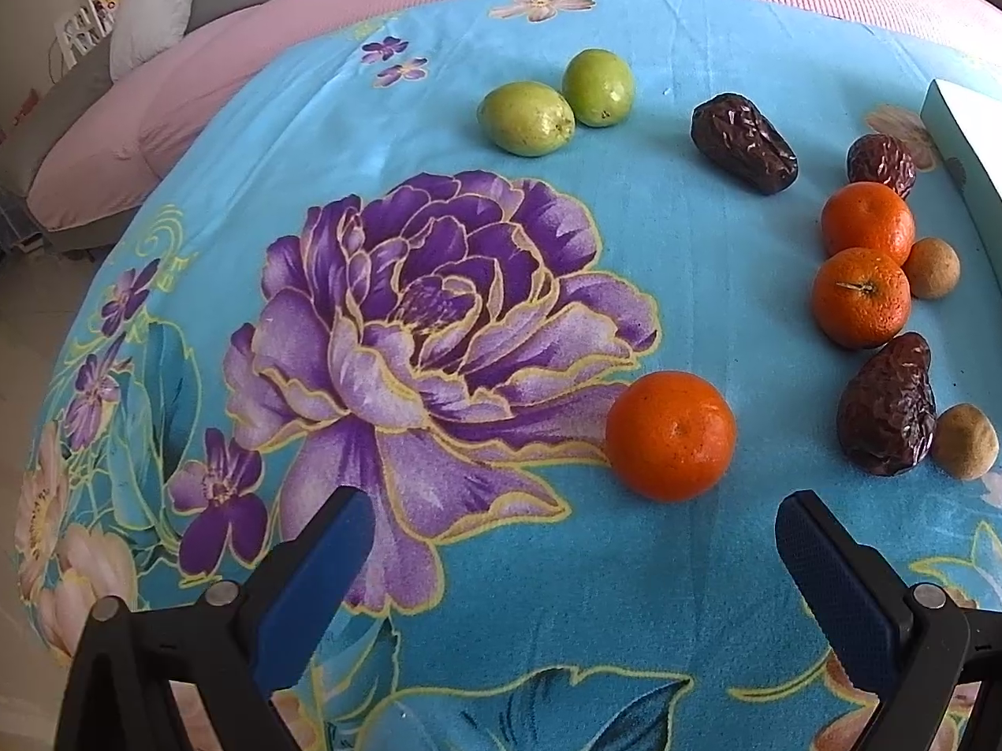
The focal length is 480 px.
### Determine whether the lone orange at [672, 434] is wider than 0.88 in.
yes

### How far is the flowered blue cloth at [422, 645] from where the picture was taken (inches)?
4.4 in.

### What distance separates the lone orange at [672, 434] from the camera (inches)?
Maybe 4.7 in.

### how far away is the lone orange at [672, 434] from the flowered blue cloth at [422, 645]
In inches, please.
3.6 in

